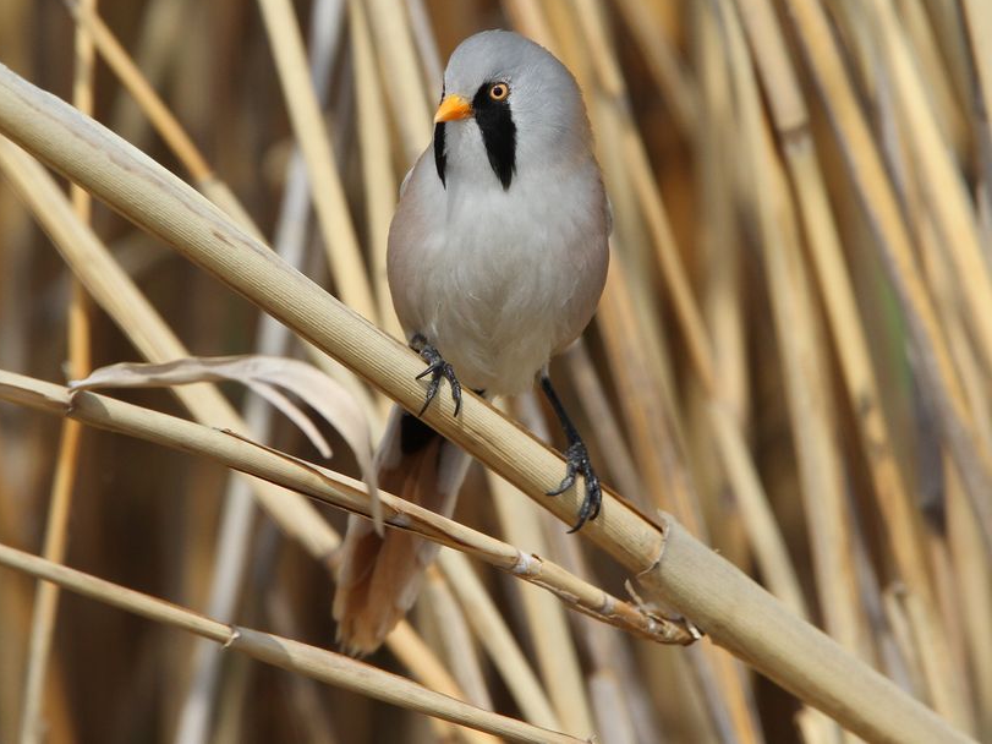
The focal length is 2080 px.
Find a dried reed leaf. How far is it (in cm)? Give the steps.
Location: (268, 390)
Opposite edges: (70, 383), (368, 431)
Apparent span = sqrt((368 - 70)^2 + (431 - 383)^2) = 302 px
True span: about 5.6 cm
Distance from the camera = focal length * true span / apparent span = 2080 * 5.6 / 302 = 38.6 cm
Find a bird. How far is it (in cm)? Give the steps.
Location: (483, 290)
Opposite edges: (368, 651), (543, 50)
Apparent span = sqrt((543 - 368)^2 + (651 - 50)^2) = 626 px
True span: about 14.5 cm
Distance from the camera = focal length * true span / apparent span = 2080 * 14.5 / 626 = 48.2 cm
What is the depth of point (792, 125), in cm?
49.5
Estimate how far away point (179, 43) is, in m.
0.62
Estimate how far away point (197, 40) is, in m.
0.62
